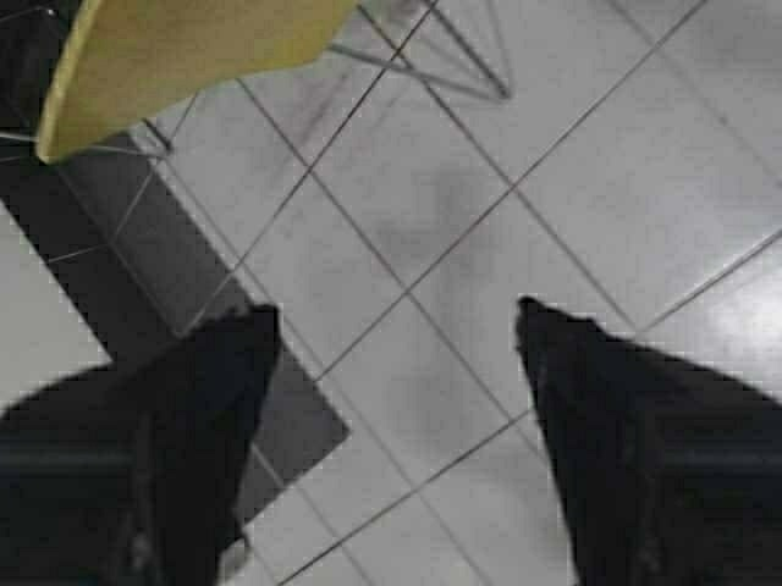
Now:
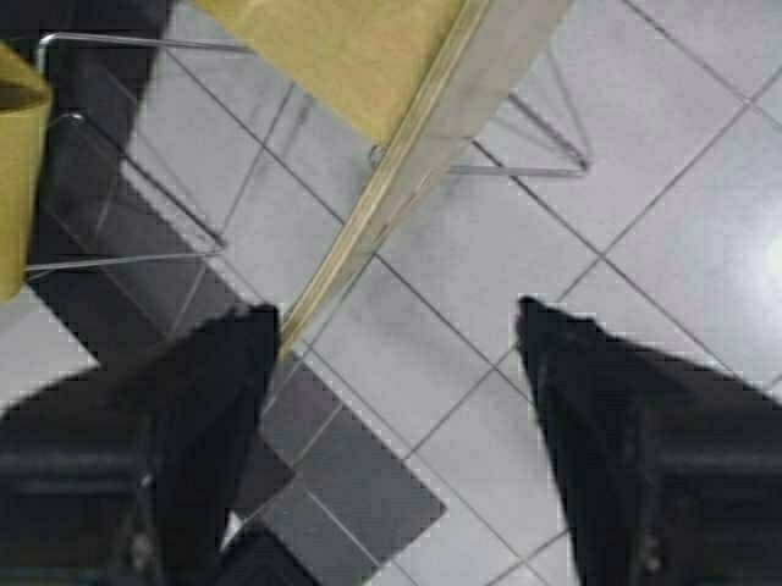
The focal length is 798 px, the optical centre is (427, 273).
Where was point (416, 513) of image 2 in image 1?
[321, 435]
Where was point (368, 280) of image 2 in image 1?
[300, 199]
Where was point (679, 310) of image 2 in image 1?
[577, 245]
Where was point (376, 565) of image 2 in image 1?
[280, 487]
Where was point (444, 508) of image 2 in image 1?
[346, 430]
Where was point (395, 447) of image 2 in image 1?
[308, 368]
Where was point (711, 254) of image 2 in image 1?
[610, 192]
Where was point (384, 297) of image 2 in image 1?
[314, 215]
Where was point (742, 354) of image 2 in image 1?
[629, 291]
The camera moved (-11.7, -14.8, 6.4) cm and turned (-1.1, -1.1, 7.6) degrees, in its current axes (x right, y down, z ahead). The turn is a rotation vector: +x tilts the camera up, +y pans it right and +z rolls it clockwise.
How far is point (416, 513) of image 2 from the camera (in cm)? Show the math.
Same point in image 1: (321, 435)
Lens distortion: small
With the camera's turn undone = (321, 435) rotated by (1.1, 1.1, -7.6) degrees = (358, 430)
Shift in y = 430 − 513 = -83 px
Pixels from centre = 430 − 273 = 157 px
Depth = (focal length × move down − pixels from centre × move ahead) / shift = (798 × (-14.8) − 157 × 6.4) / (-83) = (-11810.4 − 1004.8) / (-83) = -12815.2 / (-83) = 154.4 cm
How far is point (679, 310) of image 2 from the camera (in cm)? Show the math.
Same point in image 1: (577, 245)
Lens distortion: small
With the camera's turn undone = (577, 245) rotated by (1.1, 1.1, -7.6) degrees = (587, 209)
Shift in y = 209 − 310 = -101 px
Pixels from centre = 209 − 273 = -64 px
Depth = (focal length × move down − pixels from centre × move ahead) / shift = (798 × (-14.8) − (-64) × 6.4) / (-101) = (-11810.4 − (-409.6)) / (-101) = -11400.8 / (-101) = 112.9 cm
